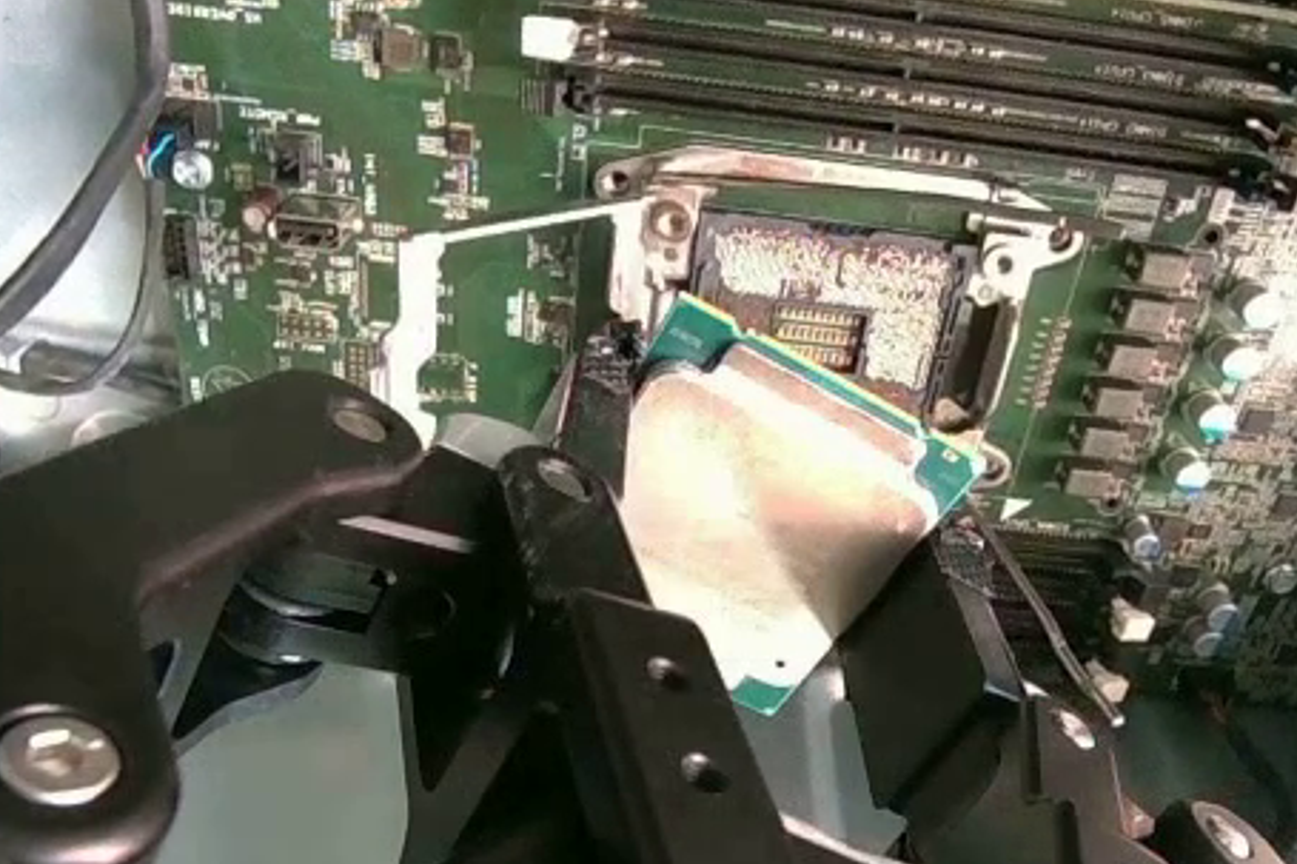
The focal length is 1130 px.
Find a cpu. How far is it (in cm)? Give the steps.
Position in the image: (779, 494)
Edges: (642, 383), (876, 592)
Span in the image = √((876 - 642)² + (592 - 383)²) = 314 px
Actual span ≈ 4.2 cm
Depth = focal length · actual span / span in the image = 1130 · 4.2 / 314 = 15.1 cm
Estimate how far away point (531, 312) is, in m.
0.249
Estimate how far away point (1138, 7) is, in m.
0.211
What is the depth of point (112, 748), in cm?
6.7
